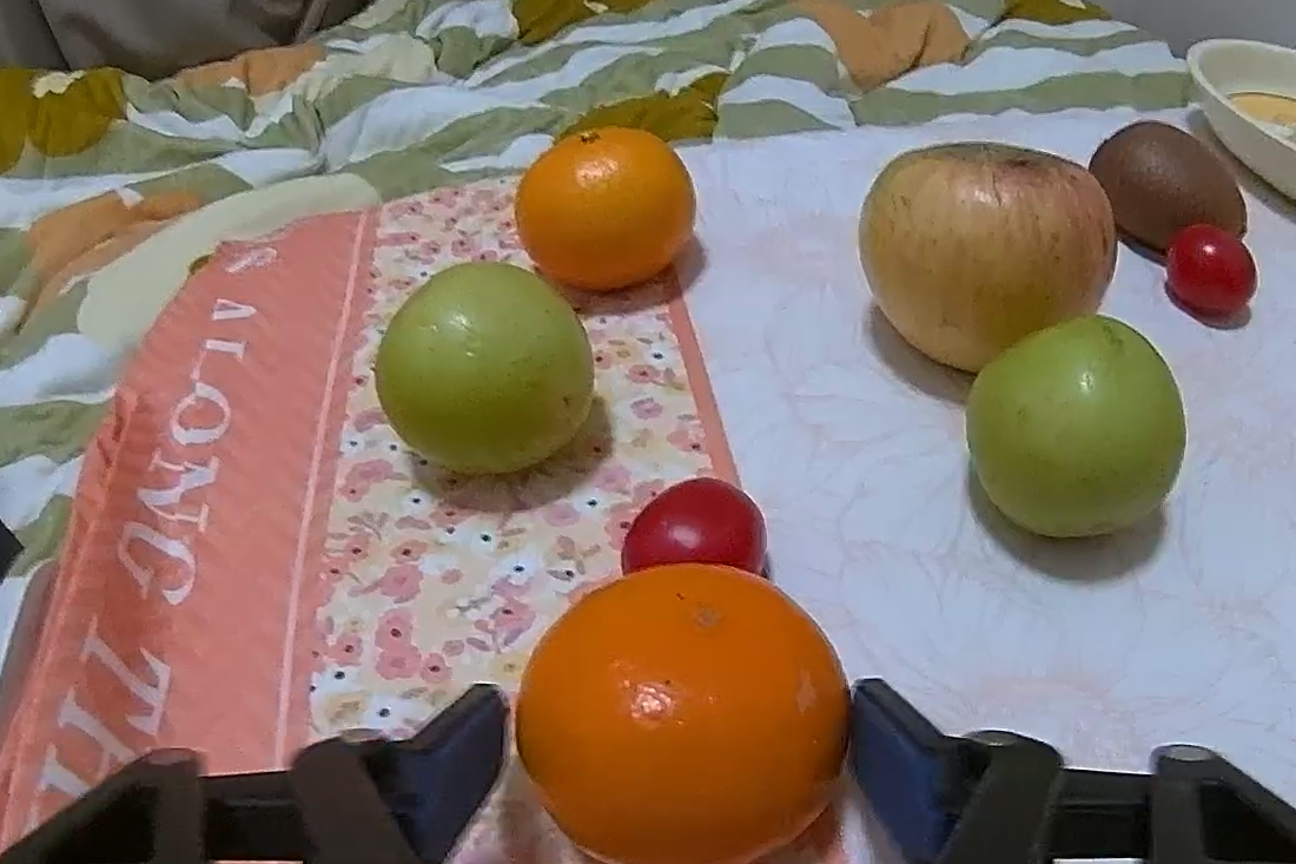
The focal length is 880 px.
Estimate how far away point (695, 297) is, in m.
0.277
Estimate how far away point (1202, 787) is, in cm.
8.6
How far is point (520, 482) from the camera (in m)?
0.229
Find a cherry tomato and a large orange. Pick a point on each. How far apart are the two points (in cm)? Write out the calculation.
Cherry tomato: at (695, 527), depth ~ 18.6 cm
Large orange: at (681, 684), depth ~ 13.4 cm
Offset in the image plane ~ 2.3 cm
Depth offset = 18.6 - 13.4 = 5.2 cm
Total distance = sqrt(offset in the image plane**2 + depth offset**2) = sqrt(2.3**2 + 5.2**2) = 5.7 cm
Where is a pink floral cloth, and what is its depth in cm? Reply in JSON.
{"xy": [1093, 625], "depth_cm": 18.4}
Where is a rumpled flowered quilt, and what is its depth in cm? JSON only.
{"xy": [328, 71], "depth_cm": 89.0}
